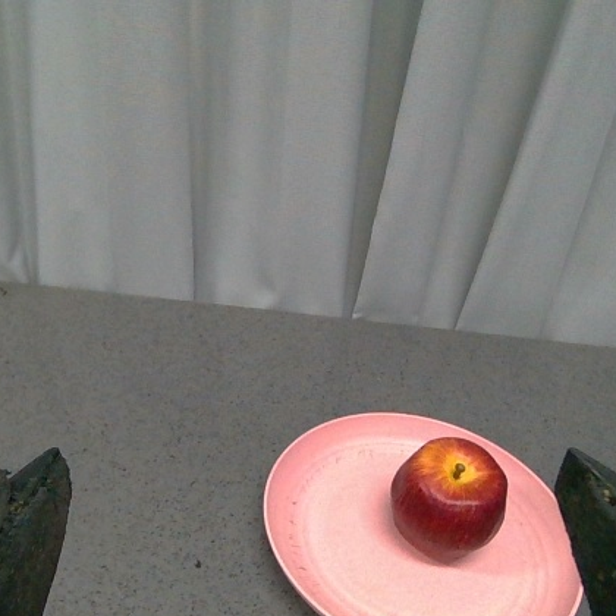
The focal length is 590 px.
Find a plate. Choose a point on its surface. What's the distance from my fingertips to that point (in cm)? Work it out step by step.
Where the fingertips would meet: at (312, 467), depth: about 10.2 cm
Plate: at (480, 612), depth: about 38.9 cm
Forward = object depth - fingertip depth = 38.9 - 10.2 = 28.7 cm
Right of the fingertips: about 14.2 cm
Down from the fingertips: about 15.0 cm
Total distance = sqrt(forward^2 + right^2 + down^2) = sqrt(28.7^2 + 14.2^2 + 15.0^2) = 35.4 cm
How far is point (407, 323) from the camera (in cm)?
72.8
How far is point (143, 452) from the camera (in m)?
0.508
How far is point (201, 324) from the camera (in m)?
0.696
